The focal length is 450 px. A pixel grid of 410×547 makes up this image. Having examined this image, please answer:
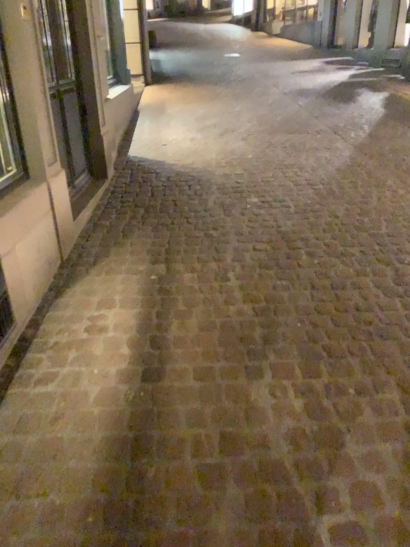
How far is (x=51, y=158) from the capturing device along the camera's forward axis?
7.91 feet

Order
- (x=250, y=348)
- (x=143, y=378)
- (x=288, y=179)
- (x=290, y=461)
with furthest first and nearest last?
(x=288, y=179) > (x=250, y=348) > (x=143, y=378) > (x=290, y=461)

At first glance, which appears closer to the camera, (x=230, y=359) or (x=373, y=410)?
(x=373, y=410)

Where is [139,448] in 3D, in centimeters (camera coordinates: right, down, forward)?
(-22, 60, 150)

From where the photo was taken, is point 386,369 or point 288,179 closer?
point 386,369

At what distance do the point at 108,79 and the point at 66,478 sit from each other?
12.1ft

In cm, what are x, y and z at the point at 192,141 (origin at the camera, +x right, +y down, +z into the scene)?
(-13, -134, 478)

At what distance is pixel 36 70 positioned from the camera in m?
2.25

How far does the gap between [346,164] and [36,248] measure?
3.00 metres

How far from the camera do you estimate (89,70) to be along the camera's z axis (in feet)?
11.1

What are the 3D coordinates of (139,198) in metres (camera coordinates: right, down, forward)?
(-0.50, -0.53, 3.45)

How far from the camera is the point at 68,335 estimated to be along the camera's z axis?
2.02 meters

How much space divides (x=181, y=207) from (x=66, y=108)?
107 centimetres

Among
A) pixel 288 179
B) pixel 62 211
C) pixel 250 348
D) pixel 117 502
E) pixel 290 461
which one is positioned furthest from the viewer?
pixel 288 179

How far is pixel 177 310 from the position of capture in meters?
2.19

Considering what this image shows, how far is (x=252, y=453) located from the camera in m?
1.48

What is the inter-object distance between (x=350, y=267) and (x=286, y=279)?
394mm

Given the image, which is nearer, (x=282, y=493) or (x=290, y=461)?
(x=282, y=493)

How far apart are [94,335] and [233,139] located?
339cm

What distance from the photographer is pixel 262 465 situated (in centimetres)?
144

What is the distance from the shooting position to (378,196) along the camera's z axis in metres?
3.44

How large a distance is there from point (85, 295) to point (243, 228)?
3.82 feet

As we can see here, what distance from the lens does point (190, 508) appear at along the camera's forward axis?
132cm
